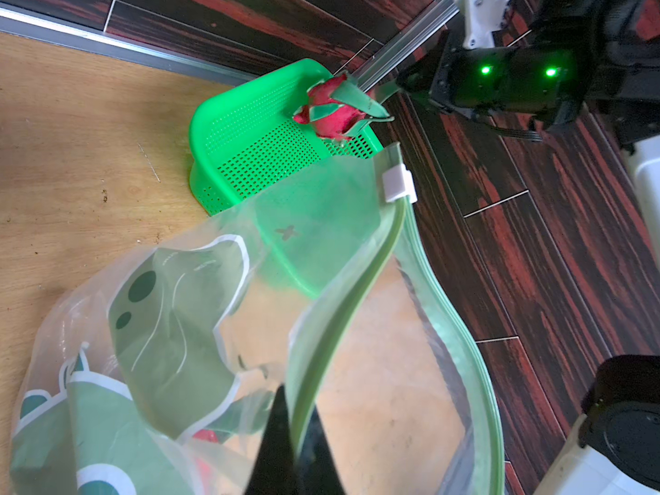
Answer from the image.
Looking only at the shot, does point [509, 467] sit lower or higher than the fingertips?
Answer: lower
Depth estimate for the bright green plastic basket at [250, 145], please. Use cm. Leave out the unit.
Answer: 48.8
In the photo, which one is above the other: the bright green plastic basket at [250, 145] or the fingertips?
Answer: the bright green plastic basket at [250, 145]
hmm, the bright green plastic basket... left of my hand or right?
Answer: left
